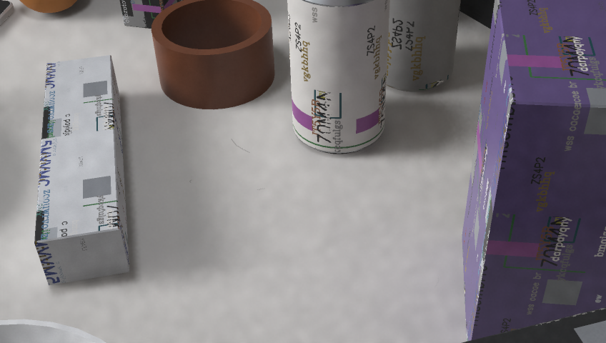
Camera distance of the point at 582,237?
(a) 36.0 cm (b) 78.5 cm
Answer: a
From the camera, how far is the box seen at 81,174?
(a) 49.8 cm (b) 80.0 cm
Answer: a
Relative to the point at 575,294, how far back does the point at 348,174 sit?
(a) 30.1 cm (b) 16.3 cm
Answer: b
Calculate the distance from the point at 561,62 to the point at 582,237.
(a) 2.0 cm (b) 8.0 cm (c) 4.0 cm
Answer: b
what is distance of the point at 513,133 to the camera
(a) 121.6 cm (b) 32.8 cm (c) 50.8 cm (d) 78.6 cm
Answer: b
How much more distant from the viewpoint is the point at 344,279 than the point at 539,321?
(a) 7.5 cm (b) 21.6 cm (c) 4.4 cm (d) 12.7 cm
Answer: a
